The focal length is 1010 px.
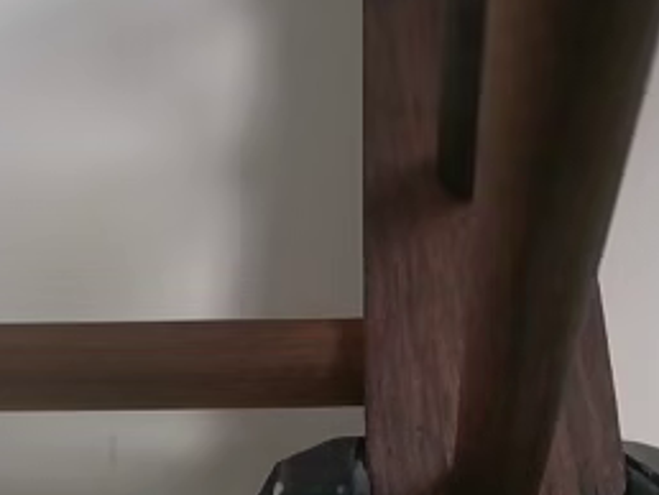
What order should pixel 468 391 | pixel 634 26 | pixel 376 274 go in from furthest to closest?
pixel 376 274, pixel 468 391, pixel 634 26

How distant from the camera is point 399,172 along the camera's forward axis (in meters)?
0.11

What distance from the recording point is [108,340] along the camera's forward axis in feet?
0.35

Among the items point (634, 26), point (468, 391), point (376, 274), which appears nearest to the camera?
point (634, 26)

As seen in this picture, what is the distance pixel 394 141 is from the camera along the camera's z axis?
0.11 metres

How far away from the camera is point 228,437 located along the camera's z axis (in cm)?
12.8

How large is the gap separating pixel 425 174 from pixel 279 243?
0.04 metres

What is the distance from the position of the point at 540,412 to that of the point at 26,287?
3.75 inches

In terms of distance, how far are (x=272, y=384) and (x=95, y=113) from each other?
0.257 ft

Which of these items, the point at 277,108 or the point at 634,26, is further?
the point at 277,108

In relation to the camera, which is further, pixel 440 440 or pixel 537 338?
pixel 440 440

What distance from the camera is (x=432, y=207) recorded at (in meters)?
0.11

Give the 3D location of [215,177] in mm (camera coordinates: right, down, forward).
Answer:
(-17, -10, 157)

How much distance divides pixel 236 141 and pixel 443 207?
60mm

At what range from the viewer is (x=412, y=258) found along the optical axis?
0.10 m

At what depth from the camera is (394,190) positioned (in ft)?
0.36

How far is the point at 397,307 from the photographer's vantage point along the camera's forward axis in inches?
3.95

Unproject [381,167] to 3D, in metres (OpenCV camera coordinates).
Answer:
(0.006, -0.009, 0.112)

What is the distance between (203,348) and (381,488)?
26mm

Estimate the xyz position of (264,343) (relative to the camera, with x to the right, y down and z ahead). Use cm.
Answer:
(-0.7, 1.0, 10.4)

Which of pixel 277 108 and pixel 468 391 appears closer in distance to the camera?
pixel 468 391

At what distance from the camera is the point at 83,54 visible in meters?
0.17

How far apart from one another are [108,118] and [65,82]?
0.01 meters
